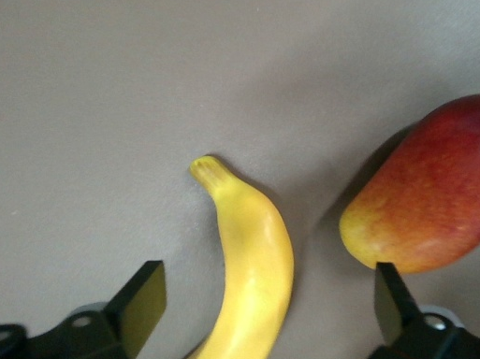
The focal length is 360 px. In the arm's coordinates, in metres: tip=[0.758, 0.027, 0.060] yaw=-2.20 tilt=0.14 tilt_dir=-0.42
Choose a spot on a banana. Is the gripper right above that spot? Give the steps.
Banana: at (251, 264)
Where the gripper would land: (276, 262)
Offset right in the image ≈ -0.013 m
Offset up in the image ≈ -0.001 m
Image right, in the arm's axes = (cos(yaw), sin(yaw)) = (cos(-2.20), sin(-2.20)) = (-0.589, -0.808)
Image up, in the arm's axes = (-sin(yaw), cos(yaw)) = (0.808, -0.589)
Move = offset right × image right + offset up × image up = -0.013 × (-0.589, -0.808) + (-0.001) × (0.808, -0.589) = (0.007, 0.011) m
Target = tip + move = (0.758, 0.027) + (0.007, 0.011) = (0.765, 0.038) m
Length of the move = √(0.007² + 0.011²) = 0.013 m
Lined up (within 0.02 m)? 0.013 < 0.02, so yes
